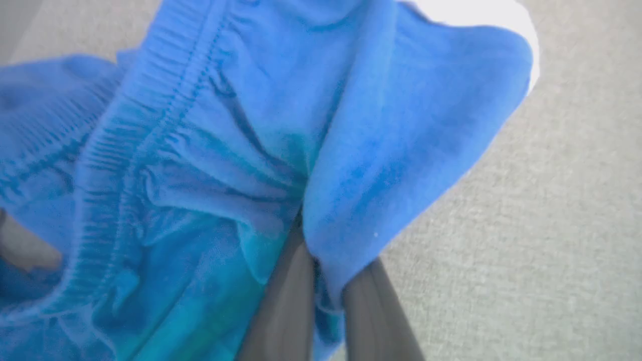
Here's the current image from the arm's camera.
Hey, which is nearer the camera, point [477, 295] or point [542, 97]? point [477, 295]
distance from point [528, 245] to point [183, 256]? 17.3 cm
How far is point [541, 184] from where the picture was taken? 12.6 cm
